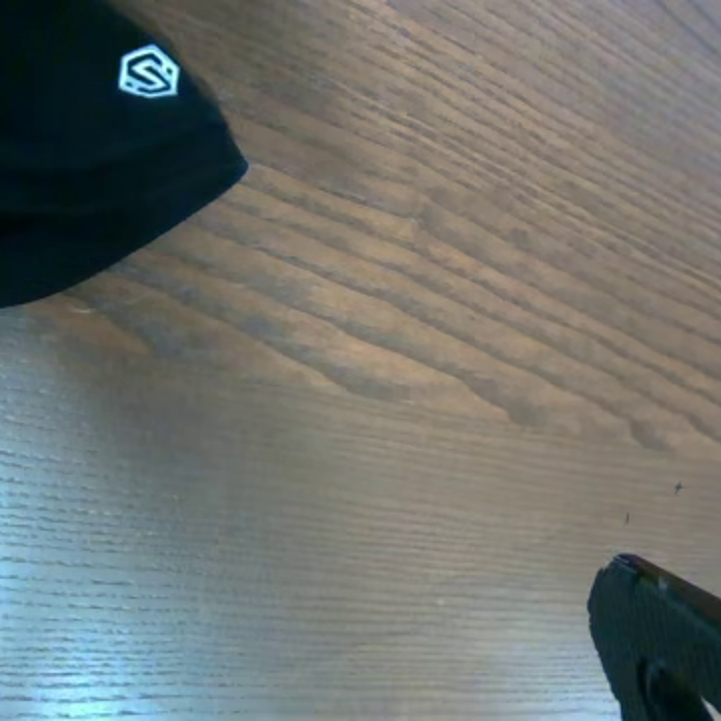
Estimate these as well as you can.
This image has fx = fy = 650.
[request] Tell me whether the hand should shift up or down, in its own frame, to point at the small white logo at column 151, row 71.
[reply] Shift up.
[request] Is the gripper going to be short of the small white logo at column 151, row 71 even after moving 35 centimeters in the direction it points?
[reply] no
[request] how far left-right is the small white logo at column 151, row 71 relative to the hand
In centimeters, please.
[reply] From here, 4.0 centimeters left.
